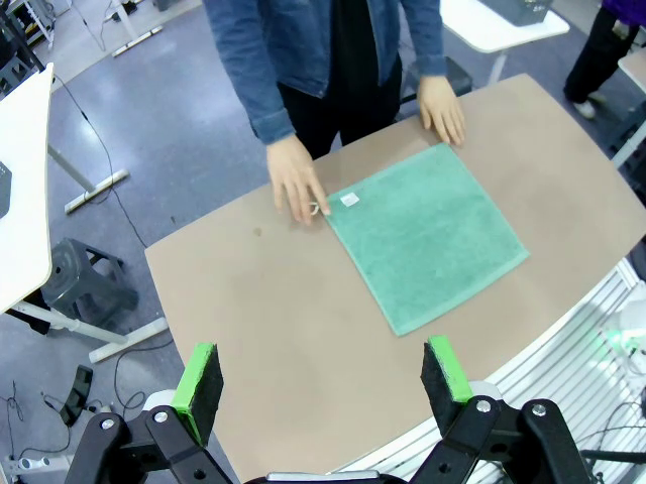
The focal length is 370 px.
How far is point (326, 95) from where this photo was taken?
812 mm

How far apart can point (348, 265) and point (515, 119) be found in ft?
2.040

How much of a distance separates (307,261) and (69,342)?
1682 mm

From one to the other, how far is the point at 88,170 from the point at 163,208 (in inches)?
30.37

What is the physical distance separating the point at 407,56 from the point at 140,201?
6.357ft

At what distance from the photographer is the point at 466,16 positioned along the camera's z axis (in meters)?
1.058

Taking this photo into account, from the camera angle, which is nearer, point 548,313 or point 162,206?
point 548,313

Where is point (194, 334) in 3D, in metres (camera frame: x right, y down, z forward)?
(-0.261, 0.175, 0.703)

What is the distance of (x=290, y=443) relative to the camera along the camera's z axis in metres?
0.611

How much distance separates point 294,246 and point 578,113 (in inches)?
92.77

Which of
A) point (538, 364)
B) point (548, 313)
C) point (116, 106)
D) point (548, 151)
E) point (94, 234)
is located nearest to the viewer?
point (548, 313)

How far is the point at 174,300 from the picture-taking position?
73.4cm

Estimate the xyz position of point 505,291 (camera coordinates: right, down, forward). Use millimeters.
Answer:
(377, 90, 688)

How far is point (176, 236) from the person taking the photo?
2.602ft

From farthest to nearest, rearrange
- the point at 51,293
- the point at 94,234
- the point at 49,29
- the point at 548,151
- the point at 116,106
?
the point at 49,29 > the point at 116,106 > the point at 94,234 > the point at 51,293 > the point at 548,151

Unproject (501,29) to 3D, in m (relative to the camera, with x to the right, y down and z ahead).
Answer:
(0.634, -0.776, 1.025)

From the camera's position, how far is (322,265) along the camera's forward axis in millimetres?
739

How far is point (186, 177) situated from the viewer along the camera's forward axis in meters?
1.949

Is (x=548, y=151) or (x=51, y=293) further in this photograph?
(x=51, y=293)

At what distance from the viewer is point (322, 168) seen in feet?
2.719

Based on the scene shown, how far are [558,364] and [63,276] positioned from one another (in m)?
1.823

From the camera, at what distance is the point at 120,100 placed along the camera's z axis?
229.9cm

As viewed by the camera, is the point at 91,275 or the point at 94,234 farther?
the point at 94,234
